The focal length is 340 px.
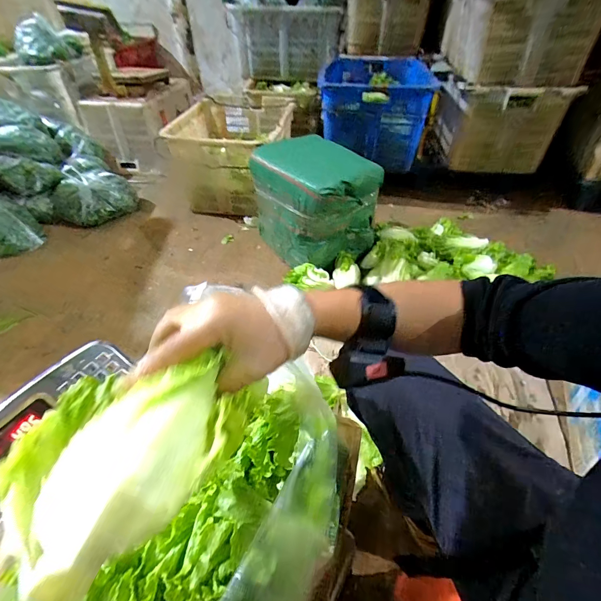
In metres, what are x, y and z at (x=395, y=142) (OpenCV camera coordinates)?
(0.468, -0.775, 1.684)

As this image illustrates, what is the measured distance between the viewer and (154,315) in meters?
1.139

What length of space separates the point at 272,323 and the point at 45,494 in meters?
0.164

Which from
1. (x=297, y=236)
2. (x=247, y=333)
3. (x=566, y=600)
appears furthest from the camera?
(x=297, y=236)

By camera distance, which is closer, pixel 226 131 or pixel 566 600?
pixel 566 600

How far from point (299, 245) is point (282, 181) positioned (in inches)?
9.31

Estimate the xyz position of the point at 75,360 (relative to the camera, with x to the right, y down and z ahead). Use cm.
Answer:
(-34.9, 9.3, 53.2)

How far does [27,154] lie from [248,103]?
1082mm

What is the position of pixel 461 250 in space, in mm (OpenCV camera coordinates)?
(576, -179, 1232)

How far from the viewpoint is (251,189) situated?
1476 millimetres

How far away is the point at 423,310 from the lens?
1.097 ft

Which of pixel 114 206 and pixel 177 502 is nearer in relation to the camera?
pixel 177 502

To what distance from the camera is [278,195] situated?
3.697ft

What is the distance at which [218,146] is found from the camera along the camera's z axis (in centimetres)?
134.4

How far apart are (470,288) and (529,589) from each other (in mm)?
298

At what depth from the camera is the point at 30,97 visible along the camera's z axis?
182.9cm

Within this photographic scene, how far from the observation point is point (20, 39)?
173.1cm

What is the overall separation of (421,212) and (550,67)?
790 mm

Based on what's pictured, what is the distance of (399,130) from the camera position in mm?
1569

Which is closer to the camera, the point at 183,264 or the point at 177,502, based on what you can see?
the point at 177,502

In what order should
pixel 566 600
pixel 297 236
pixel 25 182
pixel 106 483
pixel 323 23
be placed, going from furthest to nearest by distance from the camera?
pixel 323 23 → pixel 25 182 → pixel 297 236 → pixel 566 600 → pixel 106 483

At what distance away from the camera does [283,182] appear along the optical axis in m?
1.067

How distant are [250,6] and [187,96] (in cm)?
57.8
